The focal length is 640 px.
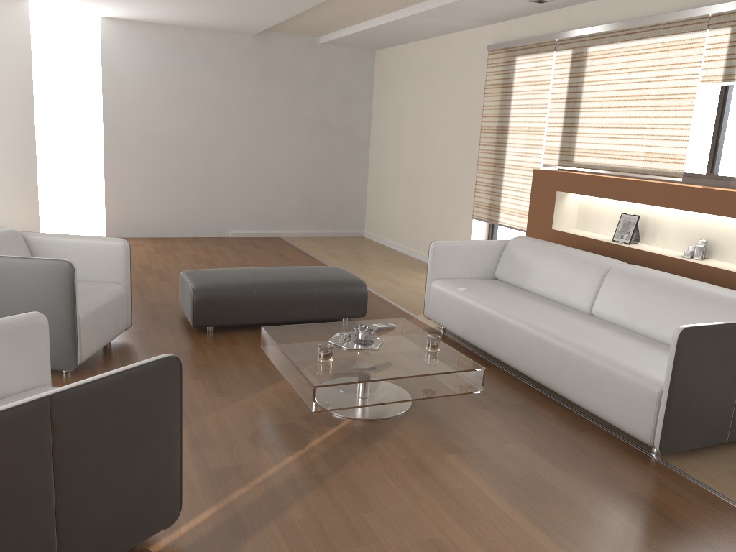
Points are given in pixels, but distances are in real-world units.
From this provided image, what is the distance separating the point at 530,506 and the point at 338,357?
114cm

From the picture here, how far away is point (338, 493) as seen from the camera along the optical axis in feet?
8.26

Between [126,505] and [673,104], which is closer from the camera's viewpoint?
[126,505]

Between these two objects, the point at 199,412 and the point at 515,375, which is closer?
the point at 199,412

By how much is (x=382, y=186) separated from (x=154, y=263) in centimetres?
327

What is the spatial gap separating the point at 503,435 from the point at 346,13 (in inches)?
193

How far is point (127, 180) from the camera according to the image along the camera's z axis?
7630mm

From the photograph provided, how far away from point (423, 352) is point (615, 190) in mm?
2243

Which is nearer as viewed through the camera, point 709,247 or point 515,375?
point 515,375

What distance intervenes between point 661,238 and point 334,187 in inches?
195

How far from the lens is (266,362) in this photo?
3.89m

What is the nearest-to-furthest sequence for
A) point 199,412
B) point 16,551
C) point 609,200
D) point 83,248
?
point 16,551, point 199,412, point 83,248, point 609,200

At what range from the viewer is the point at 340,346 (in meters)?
3.32

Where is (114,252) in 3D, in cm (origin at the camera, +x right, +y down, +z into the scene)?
(-159, -15, 400)

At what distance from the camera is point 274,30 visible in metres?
7.89

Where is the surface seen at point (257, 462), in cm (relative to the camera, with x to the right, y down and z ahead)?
(-47, 79, 271)

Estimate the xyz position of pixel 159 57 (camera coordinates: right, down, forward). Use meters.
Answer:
(-2.44, -2.56, 7.48)

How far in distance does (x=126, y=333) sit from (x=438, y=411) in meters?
2.21

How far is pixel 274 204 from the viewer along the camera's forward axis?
842 centimetres

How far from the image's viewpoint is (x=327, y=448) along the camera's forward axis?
9.43 feet

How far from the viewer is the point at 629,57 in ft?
15.0

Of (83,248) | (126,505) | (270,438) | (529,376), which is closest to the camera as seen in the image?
(126,505)

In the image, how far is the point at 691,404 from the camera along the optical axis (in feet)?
9.49
